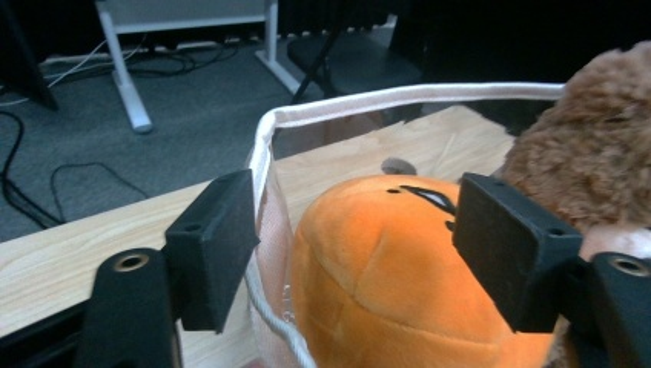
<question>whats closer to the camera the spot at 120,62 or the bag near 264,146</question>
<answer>The bag near 264,146.</answer>
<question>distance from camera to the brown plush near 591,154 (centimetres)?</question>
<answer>Roughly 16.5 centimetres.</answer>
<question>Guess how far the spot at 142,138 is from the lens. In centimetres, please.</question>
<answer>Roughly 133.4 centimetres.</answer>
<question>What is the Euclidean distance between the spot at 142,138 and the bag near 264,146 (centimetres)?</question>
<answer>Roughly 141.1 centimetres.</answer>
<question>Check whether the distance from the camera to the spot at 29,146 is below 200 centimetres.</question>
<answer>Yes.</answer>
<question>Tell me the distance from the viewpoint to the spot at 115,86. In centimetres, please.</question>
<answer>Roughly 155.9 centimetres.</answer>
